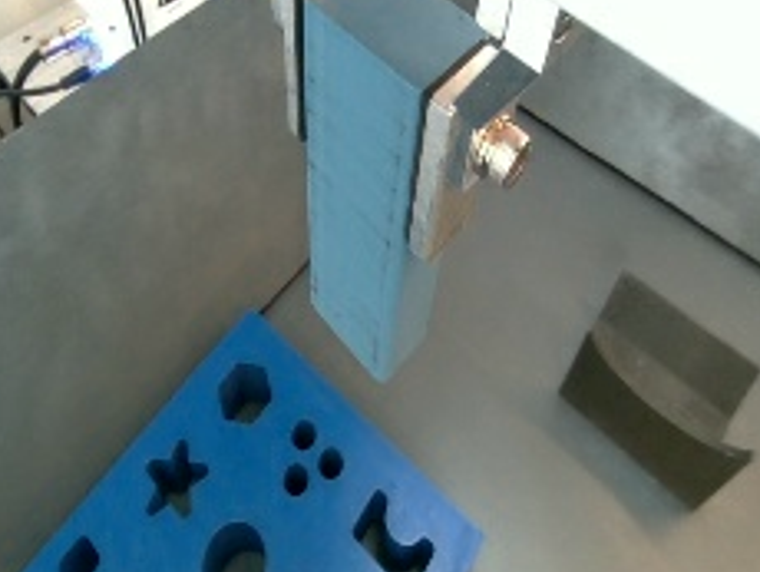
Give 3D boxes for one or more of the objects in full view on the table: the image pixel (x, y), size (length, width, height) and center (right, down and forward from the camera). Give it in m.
dark gray curved block: [646, 375]; [0.117, 0.109, 0.064]; [0.233, 0.051, 0.446] m

